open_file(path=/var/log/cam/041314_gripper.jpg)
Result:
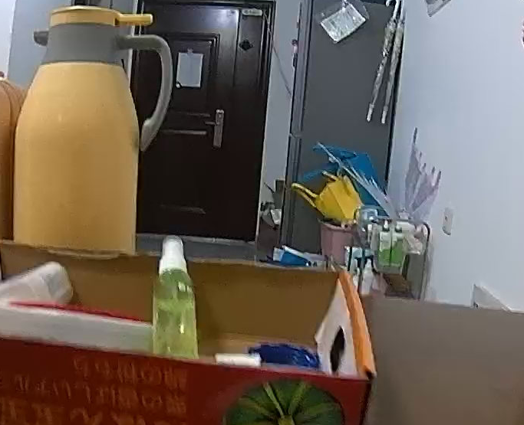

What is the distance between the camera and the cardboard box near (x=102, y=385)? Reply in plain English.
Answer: I'd estimate 10.5 inches.
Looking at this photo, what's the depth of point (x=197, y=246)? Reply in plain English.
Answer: About 185.1 inches.
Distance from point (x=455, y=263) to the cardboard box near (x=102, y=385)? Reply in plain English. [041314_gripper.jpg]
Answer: Just about 66.3 inches.
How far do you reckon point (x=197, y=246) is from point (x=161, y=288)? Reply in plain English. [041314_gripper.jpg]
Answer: Estimated: 169.3 inches.
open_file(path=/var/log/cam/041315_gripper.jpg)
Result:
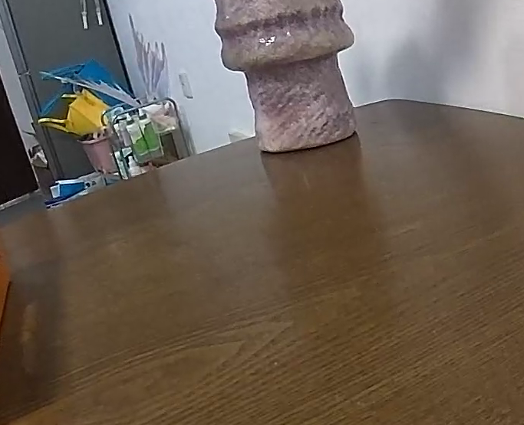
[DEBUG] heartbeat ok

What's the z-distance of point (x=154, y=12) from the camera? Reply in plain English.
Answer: Looks like 78.3 inches.
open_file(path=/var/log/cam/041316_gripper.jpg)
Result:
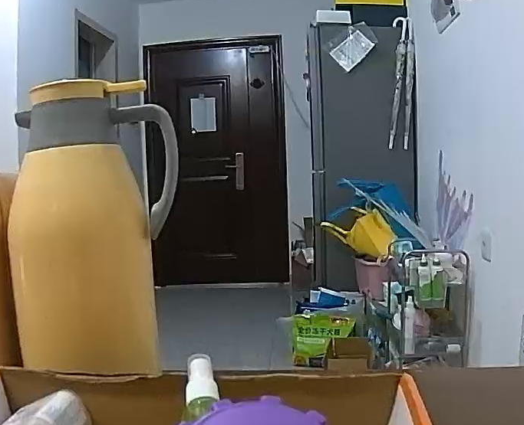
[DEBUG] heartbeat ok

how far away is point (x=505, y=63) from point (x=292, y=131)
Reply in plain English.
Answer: ~124.7 inches
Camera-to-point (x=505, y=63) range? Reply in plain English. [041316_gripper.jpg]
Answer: It's about 62.7 inches away.
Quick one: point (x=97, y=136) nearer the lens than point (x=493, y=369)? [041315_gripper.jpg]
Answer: No.
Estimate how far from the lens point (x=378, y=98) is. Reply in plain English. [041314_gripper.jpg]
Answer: I'd say 121.1 inches.
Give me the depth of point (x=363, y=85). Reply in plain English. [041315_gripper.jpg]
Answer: 34.2 inches from the camera.
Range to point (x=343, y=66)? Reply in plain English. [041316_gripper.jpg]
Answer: Maybe 118.0 inches.
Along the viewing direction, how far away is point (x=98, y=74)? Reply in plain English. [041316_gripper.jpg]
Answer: The depth is 162.4 inches.
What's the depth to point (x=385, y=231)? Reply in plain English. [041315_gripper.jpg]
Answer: 14.0 inches or so.
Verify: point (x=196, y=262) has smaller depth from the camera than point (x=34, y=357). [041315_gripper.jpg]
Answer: No.
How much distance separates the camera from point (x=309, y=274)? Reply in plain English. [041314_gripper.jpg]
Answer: Its depth is about 18.9 inches.
